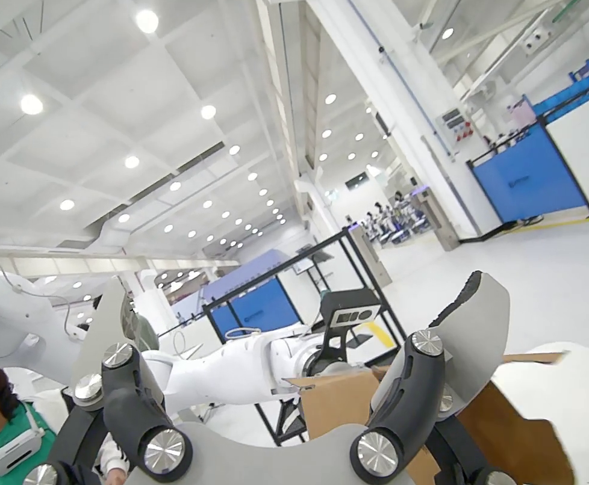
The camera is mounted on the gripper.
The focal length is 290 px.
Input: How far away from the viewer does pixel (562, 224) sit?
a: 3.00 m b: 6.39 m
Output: a
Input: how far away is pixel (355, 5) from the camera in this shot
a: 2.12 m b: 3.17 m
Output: b
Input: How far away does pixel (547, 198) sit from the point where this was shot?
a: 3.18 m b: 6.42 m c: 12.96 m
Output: a
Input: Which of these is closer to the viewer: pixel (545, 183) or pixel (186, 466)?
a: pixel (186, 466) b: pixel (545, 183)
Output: a
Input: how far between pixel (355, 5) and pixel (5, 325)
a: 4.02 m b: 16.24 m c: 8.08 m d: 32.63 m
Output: a
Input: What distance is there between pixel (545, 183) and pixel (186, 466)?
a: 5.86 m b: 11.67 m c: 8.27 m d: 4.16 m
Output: d
